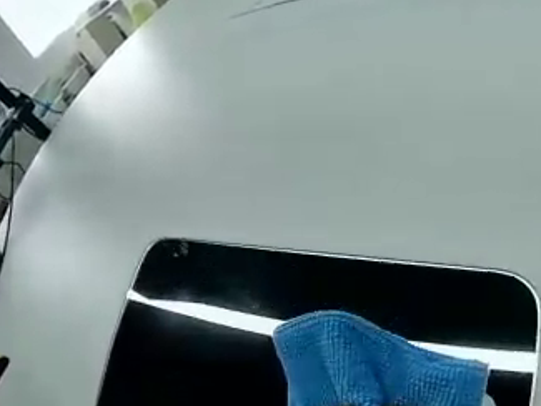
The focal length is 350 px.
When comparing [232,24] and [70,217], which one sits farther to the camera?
[232,24]

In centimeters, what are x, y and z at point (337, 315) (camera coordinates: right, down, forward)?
(2.2, 3.9, 11.5)

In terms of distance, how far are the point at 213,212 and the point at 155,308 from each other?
7.1 centimetres

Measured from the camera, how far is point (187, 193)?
0.252m

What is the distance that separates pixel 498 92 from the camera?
182 millimetres

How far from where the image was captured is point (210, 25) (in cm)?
48.1

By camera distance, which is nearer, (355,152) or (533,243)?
(533,243)

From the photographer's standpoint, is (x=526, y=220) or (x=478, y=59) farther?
(x=478, y=59)

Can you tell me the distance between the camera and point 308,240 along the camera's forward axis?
17.8 centimetres

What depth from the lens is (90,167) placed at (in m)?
0.383

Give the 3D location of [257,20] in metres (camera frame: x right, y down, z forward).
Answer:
(-0.028, -0.234, 0.410)

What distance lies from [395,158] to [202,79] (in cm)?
25.6

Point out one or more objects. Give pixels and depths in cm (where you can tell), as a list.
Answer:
- blue cleaning cloth [370,370]: 10.0 cm
- dark mirror [280,308]
- white desk [461,99]: 19.1 cm

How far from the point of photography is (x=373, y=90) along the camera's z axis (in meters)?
0.228

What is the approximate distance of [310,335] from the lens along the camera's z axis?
0.382 ft

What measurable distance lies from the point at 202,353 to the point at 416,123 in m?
0.177

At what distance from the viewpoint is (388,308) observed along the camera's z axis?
0.135 m

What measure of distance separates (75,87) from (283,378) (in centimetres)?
483.5
